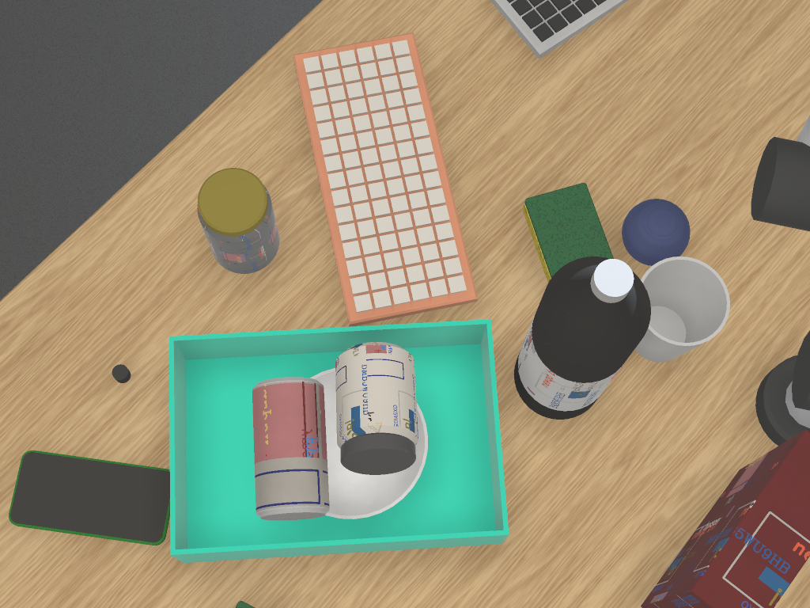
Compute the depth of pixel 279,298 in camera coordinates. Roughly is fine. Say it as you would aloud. one hundred twenty-six centimetres
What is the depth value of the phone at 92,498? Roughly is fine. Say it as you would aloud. one hundred nineteen centimetres
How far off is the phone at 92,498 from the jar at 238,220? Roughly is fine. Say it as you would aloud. thirty centimetres
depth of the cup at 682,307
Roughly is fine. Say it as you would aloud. one hundred twenty-four centimetres
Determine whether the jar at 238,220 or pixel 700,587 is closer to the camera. pixel 700,587
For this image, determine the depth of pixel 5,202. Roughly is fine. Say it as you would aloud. two hundred thirty centimetres
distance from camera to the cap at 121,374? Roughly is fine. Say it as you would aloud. one hundred twenty-two centimetres
